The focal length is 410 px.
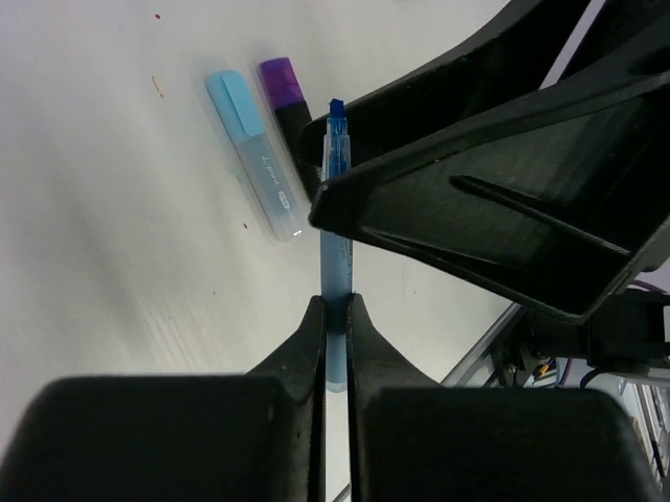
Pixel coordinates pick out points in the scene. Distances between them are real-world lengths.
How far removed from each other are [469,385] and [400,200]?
1.230 feet

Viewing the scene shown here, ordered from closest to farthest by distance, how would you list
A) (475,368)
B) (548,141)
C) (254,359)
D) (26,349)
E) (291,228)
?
(548,141) → (26,349) → (254,359) → (291,228) → (475,368)

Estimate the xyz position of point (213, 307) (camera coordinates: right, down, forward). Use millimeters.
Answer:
(-78, 34, 251)

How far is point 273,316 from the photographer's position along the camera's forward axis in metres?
0.279

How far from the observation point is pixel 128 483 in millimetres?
30

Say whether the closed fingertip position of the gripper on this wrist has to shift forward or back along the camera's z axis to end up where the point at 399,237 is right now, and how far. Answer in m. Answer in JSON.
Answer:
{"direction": "back", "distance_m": 0.042}

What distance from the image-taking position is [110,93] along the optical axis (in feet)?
0.736

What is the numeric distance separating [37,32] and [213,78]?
3.54 inches

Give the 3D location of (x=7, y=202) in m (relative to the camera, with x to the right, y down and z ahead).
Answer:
(-0.156, -0.023, 0.190)

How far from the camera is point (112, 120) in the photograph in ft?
0.734

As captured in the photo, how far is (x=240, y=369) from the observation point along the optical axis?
259 mm

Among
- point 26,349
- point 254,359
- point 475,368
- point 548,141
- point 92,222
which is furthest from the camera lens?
point 475,368

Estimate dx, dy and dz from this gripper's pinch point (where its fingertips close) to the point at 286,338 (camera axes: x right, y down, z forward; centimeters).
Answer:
(-3.6, 4.1, 13.4)

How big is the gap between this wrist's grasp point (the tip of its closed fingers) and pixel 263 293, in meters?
0.136

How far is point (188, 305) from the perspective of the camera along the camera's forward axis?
24.2cm

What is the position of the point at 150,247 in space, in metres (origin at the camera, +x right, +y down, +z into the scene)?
(-0.107, -0.003, 0.230)

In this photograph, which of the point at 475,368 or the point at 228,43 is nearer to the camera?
the point at 228,43

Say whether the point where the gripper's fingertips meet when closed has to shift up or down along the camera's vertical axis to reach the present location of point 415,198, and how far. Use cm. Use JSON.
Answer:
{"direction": "up", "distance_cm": 3.2}

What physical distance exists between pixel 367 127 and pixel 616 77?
0.245ft

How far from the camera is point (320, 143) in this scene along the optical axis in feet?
0.465

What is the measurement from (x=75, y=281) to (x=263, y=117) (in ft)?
0.525

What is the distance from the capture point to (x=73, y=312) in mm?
203

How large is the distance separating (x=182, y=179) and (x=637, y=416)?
0.911 meters

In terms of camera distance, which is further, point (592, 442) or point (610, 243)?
point (610, 243)

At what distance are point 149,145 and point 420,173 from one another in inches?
7.66

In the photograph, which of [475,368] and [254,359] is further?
[475,368]

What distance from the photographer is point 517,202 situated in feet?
0.338
